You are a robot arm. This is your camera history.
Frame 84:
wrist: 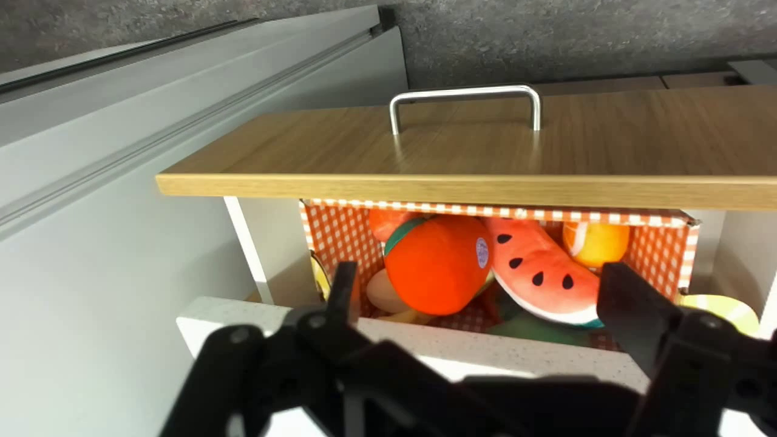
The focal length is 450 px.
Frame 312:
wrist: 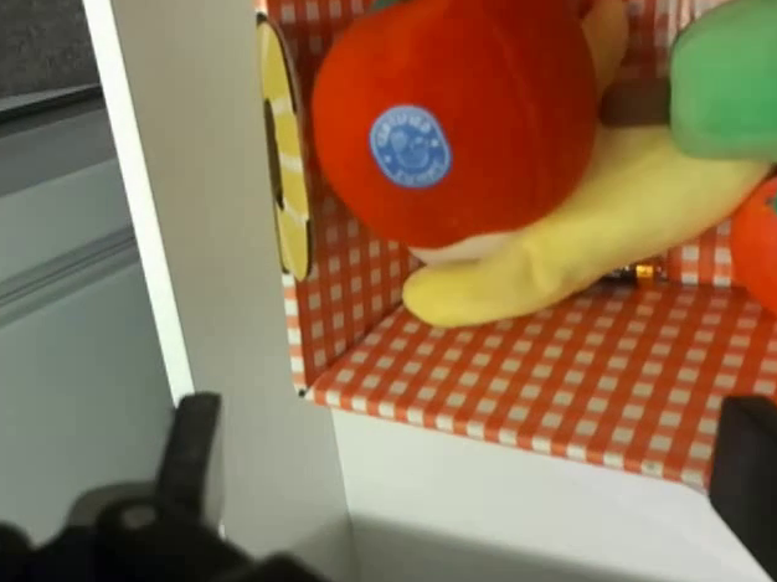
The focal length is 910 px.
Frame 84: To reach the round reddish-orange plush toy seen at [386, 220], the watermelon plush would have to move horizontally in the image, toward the left.
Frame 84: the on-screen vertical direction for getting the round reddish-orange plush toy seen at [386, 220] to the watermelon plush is down
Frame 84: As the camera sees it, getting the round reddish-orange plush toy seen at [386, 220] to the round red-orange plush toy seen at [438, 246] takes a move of 0.036 metres to the right, 0.018 metres down and 0.055 metres back.
